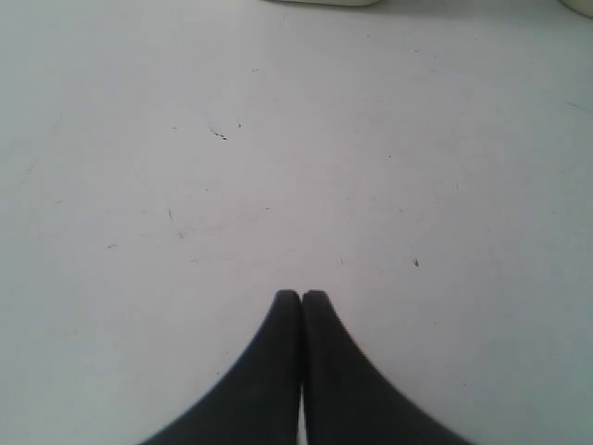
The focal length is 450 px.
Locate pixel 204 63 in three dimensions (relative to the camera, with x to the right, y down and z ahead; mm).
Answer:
(-70, -106, 352)

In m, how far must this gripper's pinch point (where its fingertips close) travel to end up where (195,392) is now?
0.100

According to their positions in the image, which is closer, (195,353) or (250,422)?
(250,422)

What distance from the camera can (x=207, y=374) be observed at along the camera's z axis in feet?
0.657

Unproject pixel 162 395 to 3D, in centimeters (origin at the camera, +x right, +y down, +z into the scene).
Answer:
(-5.6, 8.1, 19.3)

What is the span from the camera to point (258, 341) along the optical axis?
0.089 meters

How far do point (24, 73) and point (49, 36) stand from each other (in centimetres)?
4.9

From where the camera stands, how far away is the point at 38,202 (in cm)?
25.5

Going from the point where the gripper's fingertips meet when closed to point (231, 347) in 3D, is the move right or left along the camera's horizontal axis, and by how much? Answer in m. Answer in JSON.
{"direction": "left", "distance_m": 0.031}

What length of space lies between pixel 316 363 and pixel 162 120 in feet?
0.844

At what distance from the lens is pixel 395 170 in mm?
292

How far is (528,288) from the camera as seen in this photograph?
242mm

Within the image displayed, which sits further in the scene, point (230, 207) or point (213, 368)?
point (230, 207)

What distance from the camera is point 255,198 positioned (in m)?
0.268

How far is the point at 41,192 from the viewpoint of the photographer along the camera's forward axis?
0.260 m

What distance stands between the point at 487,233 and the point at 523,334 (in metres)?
0.061

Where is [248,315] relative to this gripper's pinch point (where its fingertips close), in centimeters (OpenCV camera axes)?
(-2.4, 2.3, 10.0)

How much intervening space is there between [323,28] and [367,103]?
0.337 feet

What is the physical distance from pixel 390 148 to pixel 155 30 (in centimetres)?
21.9

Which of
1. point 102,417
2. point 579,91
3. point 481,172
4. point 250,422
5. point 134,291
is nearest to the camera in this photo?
point 250,422

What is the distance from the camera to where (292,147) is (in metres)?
0.298

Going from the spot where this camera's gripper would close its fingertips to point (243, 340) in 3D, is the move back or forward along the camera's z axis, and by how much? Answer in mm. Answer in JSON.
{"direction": "forward", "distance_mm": 92}

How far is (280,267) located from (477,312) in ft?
0.334

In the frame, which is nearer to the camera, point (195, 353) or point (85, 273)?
point (195, 353)

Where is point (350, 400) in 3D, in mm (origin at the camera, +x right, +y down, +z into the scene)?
(9, 30, 70)

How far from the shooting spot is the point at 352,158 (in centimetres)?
29.5

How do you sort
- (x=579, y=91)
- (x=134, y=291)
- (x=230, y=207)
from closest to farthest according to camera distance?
1. (x=134, y=291)
2. (x=230, y=207)
3. (x=579, y=91)
